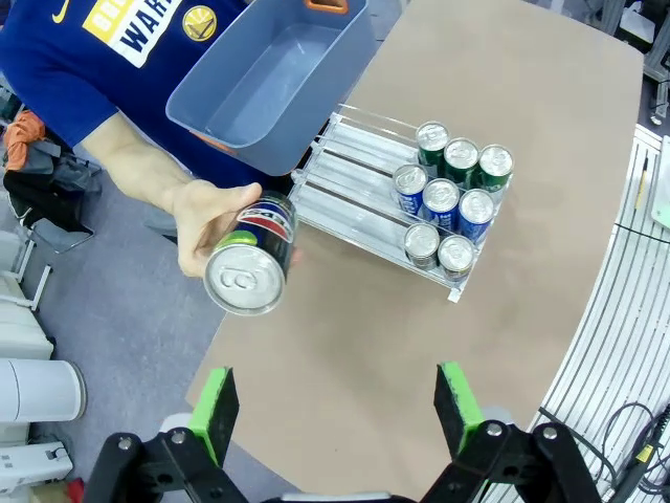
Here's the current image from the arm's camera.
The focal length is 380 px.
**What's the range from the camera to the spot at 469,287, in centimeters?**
About 61.5 cm.

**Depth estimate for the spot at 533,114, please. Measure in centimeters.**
Its depth is about 64.2 cm.

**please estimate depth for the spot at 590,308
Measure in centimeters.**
The depth is 65.7 cm.

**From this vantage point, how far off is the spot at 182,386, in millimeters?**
1686 mm or so.

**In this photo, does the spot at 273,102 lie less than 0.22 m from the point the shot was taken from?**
no

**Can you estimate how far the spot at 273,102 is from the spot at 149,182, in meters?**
It's about 0.215 m.

